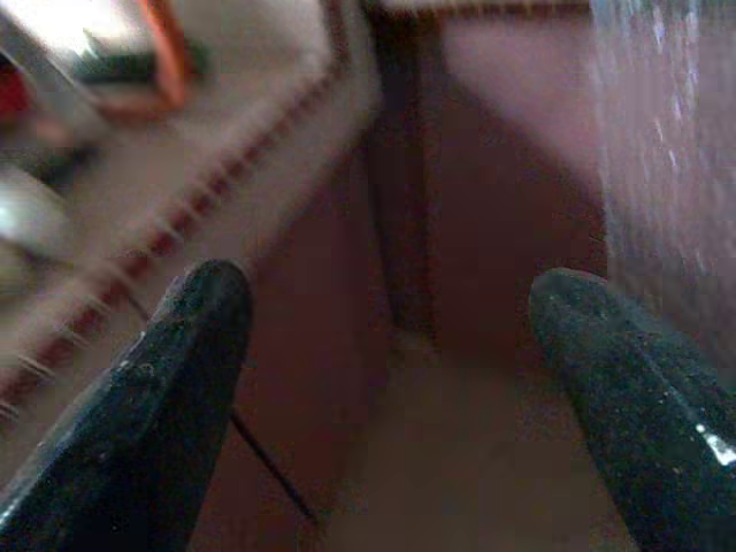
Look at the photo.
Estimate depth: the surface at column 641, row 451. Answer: 7 cm
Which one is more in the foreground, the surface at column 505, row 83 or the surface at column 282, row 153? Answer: The surface at column 282, row 153
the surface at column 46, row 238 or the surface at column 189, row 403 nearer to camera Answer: The surface at column 189, row 403
